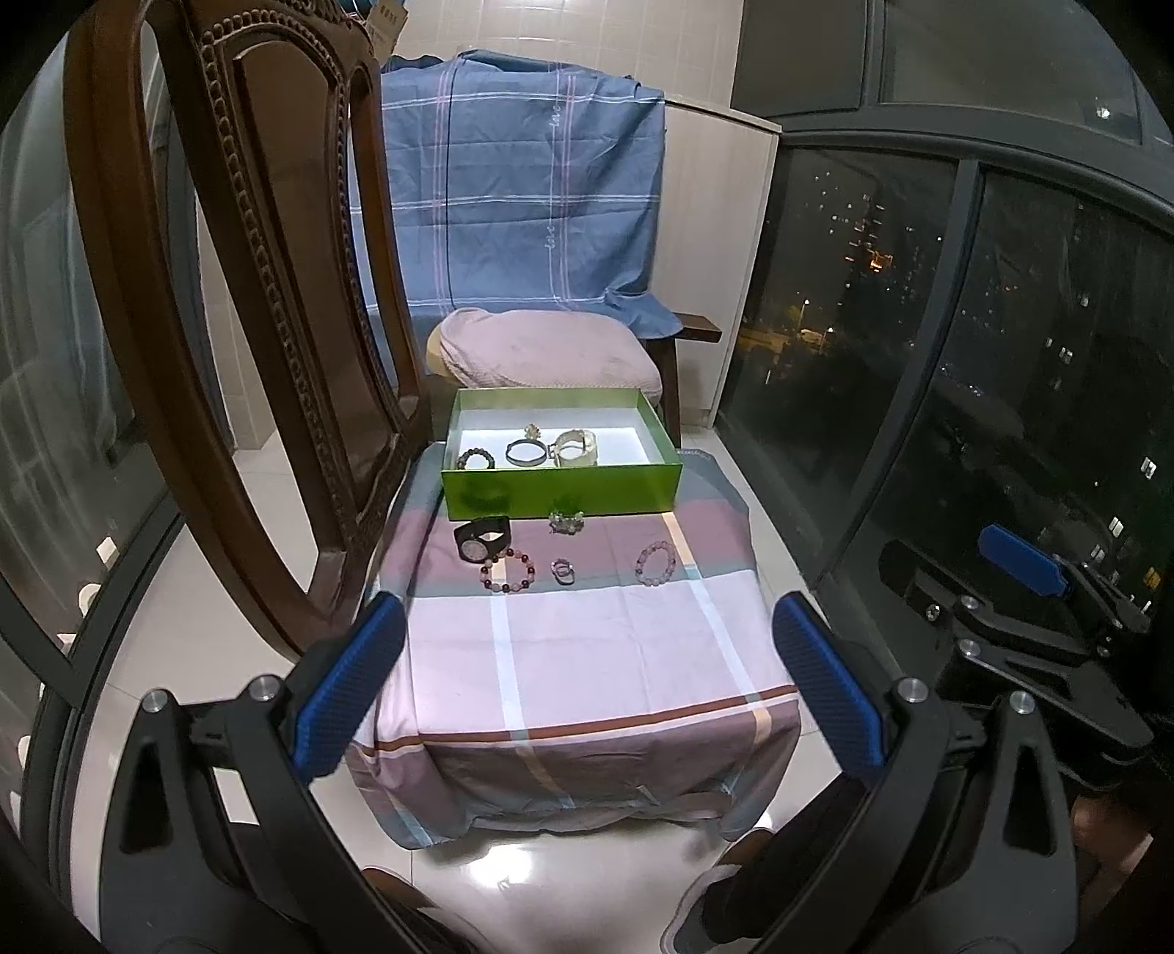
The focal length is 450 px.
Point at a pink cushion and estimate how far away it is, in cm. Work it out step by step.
Pixel: (511, 349)
Opposite edges: (440, 342), (651, 359)
Apparent size = sqrt((651 - 440)^2 + (359 - 342)^2) = 212 px
Real size: about 37.5 cm
Distance from the camera = focal length * real size / apparent size = 450 * 37.5 / 212 = 79.6 cm
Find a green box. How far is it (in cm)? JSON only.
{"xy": [637, 475], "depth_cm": 51.2}
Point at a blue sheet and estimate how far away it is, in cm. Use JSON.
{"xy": [523, 170], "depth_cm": 102.4}
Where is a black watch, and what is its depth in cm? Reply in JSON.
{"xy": [475, 548], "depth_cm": 45.7}
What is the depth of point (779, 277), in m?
1.217
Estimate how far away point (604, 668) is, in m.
0.371
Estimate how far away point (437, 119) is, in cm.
89.0
